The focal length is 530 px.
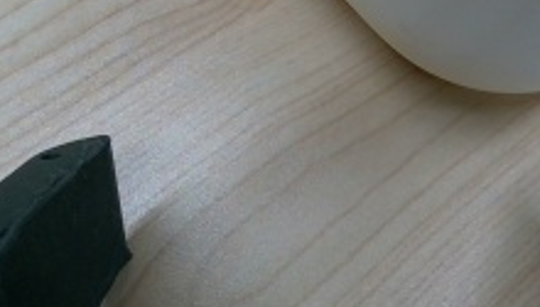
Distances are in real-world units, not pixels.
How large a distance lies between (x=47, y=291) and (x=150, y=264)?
0.176 feet

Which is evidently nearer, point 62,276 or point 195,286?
point 62,276

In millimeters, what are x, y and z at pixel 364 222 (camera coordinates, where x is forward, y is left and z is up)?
(130, -24, -17)

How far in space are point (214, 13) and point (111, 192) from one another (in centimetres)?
6.9

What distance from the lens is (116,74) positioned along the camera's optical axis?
0.143m

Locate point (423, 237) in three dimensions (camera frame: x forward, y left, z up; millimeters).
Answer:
(129, -38, -21)

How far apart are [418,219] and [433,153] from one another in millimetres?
19

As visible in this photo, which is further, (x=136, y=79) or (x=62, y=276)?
(x=136, y=79)

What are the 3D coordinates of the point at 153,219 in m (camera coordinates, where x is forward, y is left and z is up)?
(0.131, 0.028, -0.016)

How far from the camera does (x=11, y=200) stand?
0.246 feet

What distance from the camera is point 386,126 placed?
139mm

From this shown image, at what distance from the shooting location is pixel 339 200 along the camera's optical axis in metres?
0.132

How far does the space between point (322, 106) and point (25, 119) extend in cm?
7.5

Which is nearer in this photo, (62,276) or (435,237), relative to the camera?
(62,276)

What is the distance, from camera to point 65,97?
0.141 m

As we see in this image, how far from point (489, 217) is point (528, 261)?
1.4 cm

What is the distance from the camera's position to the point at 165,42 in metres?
0.147

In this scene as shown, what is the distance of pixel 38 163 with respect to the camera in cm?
8.8

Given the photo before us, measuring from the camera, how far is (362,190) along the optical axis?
0.133 m

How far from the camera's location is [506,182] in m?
0.134

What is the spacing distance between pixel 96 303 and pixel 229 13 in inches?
3.52
